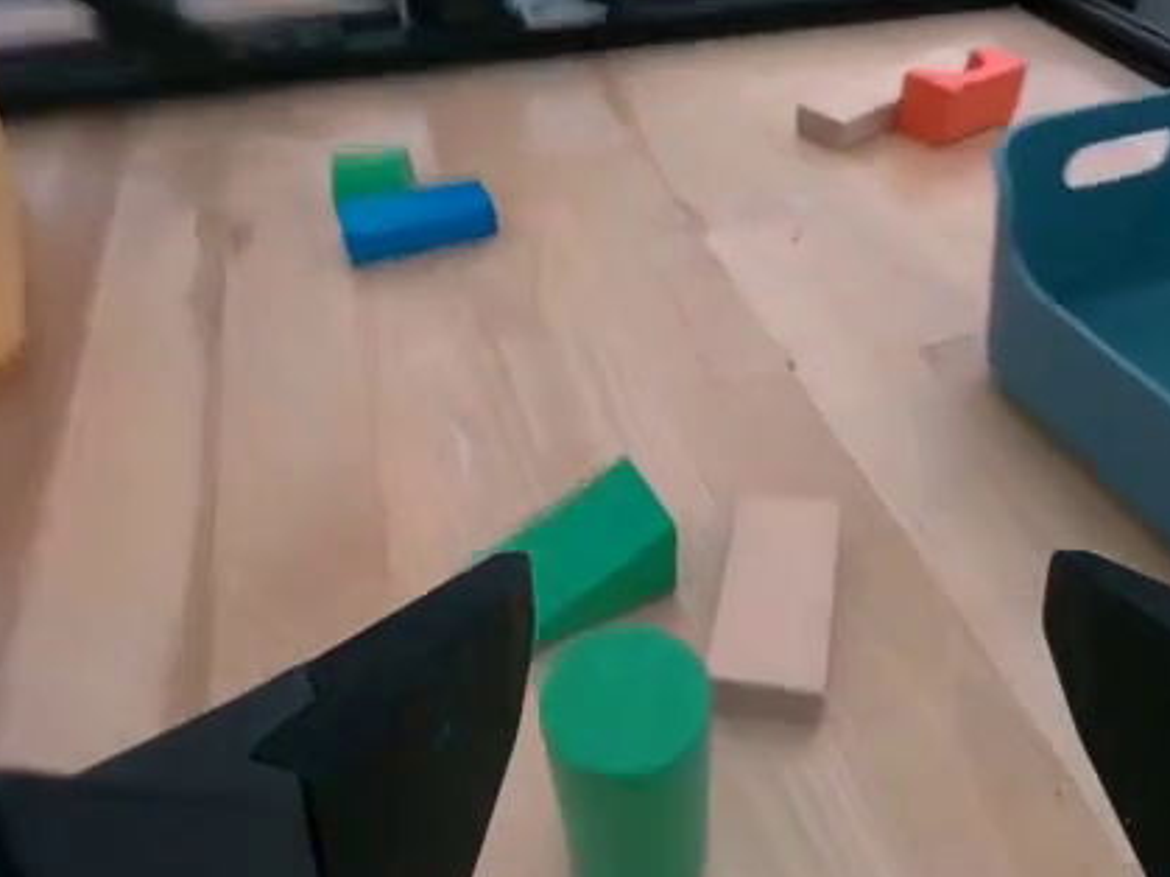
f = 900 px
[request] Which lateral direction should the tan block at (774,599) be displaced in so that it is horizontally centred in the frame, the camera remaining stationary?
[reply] Left
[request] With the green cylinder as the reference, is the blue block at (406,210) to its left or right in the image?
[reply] Left
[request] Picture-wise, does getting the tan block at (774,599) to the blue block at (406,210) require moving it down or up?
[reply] Up
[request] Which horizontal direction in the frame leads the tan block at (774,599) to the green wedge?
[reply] Left
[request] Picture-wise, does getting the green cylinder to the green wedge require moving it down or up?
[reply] Up
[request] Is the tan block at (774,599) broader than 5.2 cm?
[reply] No
